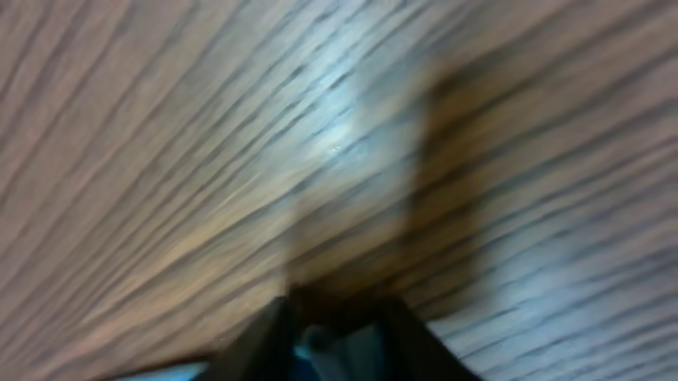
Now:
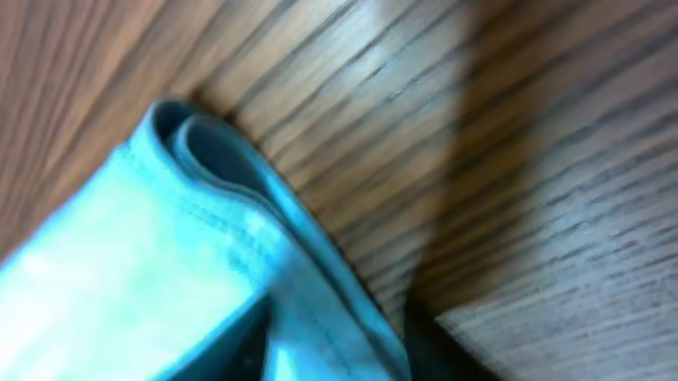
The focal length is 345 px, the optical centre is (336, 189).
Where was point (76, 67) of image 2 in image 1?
[141, 252]
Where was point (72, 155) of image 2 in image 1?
[114, 313]
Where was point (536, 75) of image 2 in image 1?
[503, 314]
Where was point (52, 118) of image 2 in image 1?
[105, 283]
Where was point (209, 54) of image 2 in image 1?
[261, 264]
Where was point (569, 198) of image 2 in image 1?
out of view
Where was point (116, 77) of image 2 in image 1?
[175, 265]
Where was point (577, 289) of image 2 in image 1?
out of view
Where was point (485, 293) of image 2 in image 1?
out of view
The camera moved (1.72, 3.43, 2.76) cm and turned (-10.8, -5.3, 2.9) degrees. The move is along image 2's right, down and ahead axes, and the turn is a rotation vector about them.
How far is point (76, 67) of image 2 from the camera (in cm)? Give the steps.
Match in image 1: (141, 252)
Lens distortion: small
With the camera's turn undone = (141, 252) rotated by (10.8, 5.3, -2.9) degrees = (186, 193)
Shift in y = 193 - 67 = 126 px
Pixels from centre = 193 - 189 = 4 px
Depth = (focal length * move down - pixels from centre * move ahead) / shift = (345 * 3.43 - 4 * 2.76) / 126 = (1183.35 - 11.04) / 126 = 1172.31 / 126 = 9.3 cm
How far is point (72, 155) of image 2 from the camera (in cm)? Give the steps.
Match in image 1: (114, 313)
Lens distortion: small
With the camera's turn undone = (114, 313) rotated by (10.8, 5.3, -2.9) degrees = (170, 248)
Shift in x = 170 - 72 = 98 px
Pixels from centre = 170 - 336 = -166 px
Depth = (focal length * move right - pixels from centre * move ahead) / shift = (345 * 1.72 - (-166) * 2.76) / 98 = (593.4 - (-458.16)) / 98 = 1051.56 / 98 = 10.7 cm
